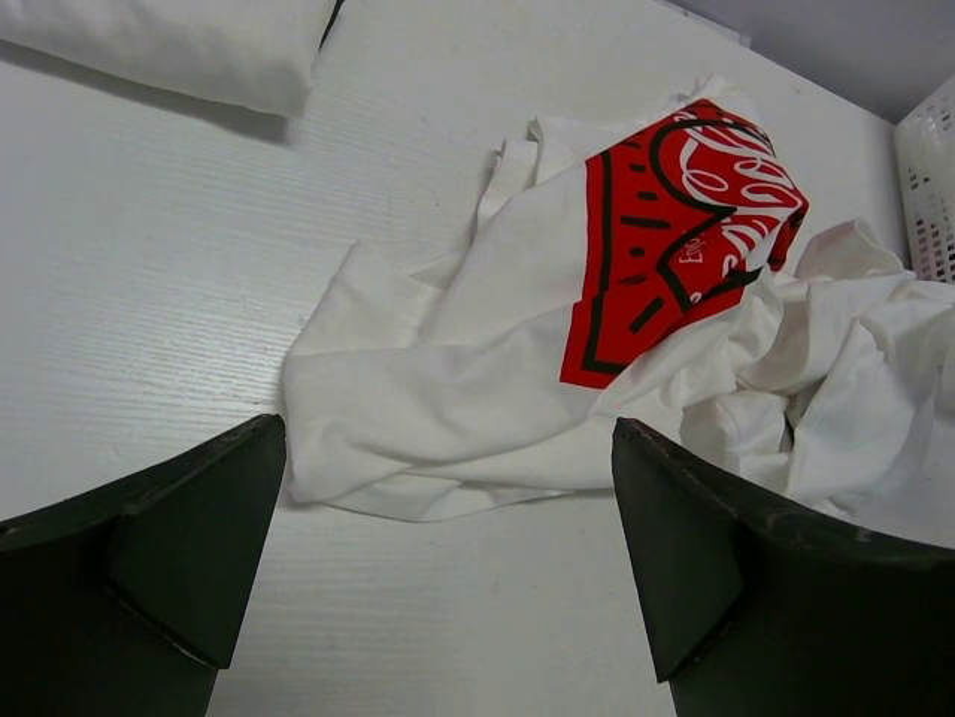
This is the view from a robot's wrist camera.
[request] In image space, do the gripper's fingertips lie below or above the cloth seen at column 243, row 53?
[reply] below
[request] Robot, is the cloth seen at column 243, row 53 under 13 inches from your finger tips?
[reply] yes
